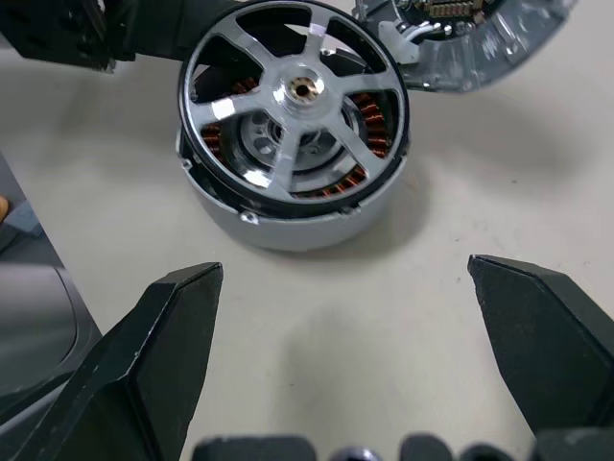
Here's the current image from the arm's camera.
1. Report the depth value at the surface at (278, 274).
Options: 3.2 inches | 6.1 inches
6.1 inches
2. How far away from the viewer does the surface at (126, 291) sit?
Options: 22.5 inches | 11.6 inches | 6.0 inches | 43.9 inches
6.0 inches
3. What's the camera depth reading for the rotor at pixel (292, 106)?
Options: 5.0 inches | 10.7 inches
5.0 inches
